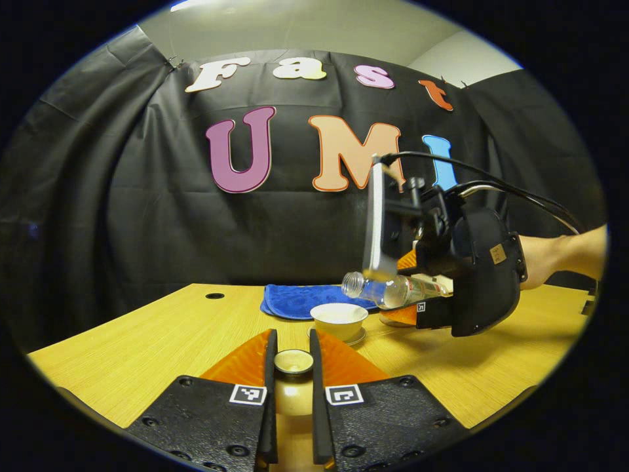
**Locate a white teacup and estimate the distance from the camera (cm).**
column 340, row 319, 28.6 cm

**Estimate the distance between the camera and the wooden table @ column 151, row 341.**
Estimated at 22.0 cm.

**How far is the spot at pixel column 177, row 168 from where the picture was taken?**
Roughly 61.1 cm.

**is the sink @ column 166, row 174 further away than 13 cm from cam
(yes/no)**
I don't see the sink anywhere in the frame.

